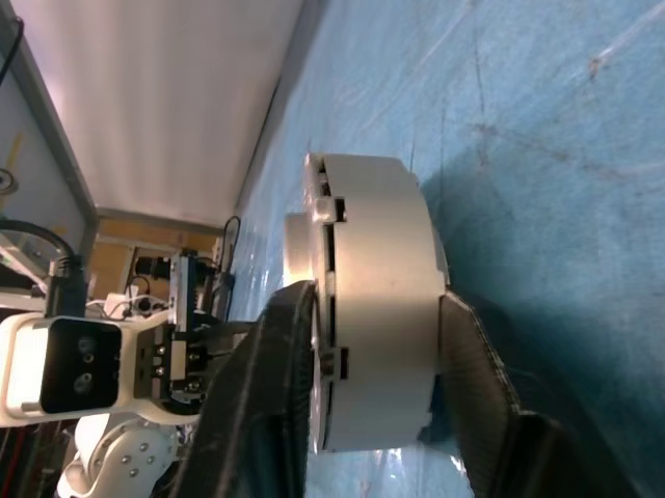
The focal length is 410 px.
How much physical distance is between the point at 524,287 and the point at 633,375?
0.030 metres

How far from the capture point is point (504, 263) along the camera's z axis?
0.107 metres

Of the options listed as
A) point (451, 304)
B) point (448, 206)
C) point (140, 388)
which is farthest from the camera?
point (140, 388)

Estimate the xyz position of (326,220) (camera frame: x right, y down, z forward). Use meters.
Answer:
(0.000, -0.007, 0.096)

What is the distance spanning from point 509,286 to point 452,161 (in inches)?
2.15

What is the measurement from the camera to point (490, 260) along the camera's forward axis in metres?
0.112

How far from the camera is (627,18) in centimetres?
8.7

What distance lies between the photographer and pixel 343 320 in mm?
90

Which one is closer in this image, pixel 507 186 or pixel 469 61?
pixel 507 186

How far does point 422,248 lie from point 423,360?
26 mm

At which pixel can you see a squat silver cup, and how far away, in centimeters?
[379,301], 9.1 centimeters

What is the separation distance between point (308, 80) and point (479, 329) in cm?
42.8

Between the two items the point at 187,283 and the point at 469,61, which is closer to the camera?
the point at 469,61

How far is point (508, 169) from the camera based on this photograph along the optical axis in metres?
0.112

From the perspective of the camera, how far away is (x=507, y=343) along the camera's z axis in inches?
2.72

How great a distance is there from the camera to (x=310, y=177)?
0.111 metres

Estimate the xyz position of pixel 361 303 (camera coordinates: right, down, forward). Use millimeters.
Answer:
(7, 12, 90)

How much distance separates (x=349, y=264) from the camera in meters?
0.092
